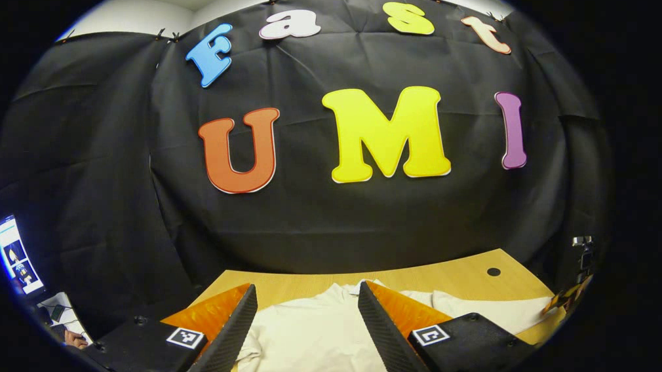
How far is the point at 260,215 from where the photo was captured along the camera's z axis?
639 millimetres

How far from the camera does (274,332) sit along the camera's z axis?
353mm

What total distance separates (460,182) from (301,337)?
24.67 inches

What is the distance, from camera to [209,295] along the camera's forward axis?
1.681 feet

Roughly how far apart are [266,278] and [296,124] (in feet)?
1.92

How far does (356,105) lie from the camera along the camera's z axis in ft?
1.80

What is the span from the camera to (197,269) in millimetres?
708

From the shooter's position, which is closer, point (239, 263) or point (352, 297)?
point (352, 297)

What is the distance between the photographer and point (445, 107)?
516 mm

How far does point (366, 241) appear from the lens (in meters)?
0.61

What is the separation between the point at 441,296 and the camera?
0.41m

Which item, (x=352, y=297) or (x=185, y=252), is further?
(x=185, y=252)

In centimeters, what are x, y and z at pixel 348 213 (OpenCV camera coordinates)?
(5.1, 8.9, 60.0)

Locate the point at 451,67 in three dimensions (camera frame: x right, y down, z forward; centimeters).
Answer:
(40.4, -44.6, 49.4)

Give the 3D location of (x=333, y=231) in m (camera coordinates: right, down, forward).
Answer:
(0.008, 0.154, 0.613)

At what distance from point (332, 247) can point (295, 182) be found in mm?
254

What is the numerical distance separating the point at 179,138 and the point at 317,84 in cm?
54.4

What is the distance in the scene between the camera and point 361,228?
60.3cm

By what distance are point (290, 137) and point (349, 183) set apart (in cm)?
23.3

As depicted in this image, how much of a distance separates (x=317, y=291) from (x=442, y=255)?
437 mm
